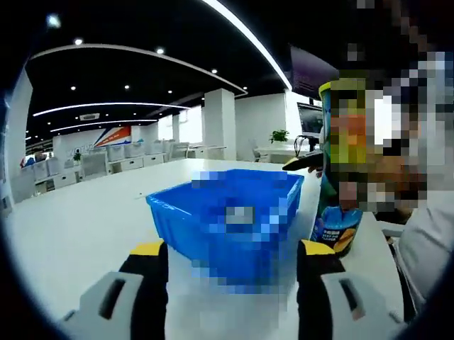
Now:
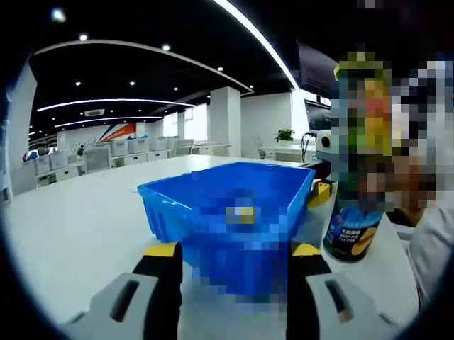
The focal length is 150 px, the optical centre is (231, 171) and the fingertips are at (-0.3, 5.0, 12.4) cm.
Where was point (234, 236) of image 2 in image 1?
[231, 236]
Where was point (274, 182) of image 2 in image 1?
[267, 188]
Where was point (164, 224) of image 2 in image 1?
[171, 229]
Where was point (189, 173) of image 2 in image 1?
[189, 182]
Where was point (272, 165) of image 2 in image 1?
[265, 172]
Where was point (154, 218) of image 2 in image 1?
[161, 224]
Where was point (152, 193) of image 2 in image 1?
[159, 202]
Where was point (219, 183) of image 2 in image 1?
[216, 189]
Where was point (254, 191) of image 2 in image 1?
[248, 197]
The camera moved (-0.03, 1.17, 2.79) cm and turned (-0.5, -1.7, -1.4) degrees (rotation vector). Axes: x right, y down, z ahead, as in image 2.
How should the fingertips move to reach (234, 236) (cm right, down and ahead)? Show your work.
Same point in image 1: (231, 236)
Lens distortion: small
Corrected for the turn = (231, 236) rotated by (0.5, 1.7, 1.4) degrees = (234, 235)
Parallax in y = 235 - 236 = -1 px, too small to triangulate
Estimated depth ~ 8.9 cm
Right of the camera ~ 0.2 cm
Down from the camera ~ 4.1 cm
Offset = (right, down, depth) - fingertips = (0.2, 4.1, 8.9) - (-0.3, 5.0, 12.4) = (0.5, -0.9, -3.5) cm
Is that point where the fingertips would close? maybe
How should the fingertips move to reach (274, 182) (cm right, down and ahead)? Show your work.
Same point in image 1: (267, 188)
Lens distortion: small
Corrected for the turn = (267, 188) rotated by (0.5, 1.7, 1.4) degrees = (271, 188)
Parallax in y = 188 - 182 = 6 px, too small to triangulate
Estimated depth ~ 27.7 cm
Right of the camera ~ 8.2 cm
Down from the camera ~ 2.0 cm
Offset = (right, down, depth) - fingertips = (8.2, 2.0, 27.7) - (-0.3, 5.0, 12.4) = (8.5, -3.0, 15.3) cm
Is that point where the fingertips would close? no
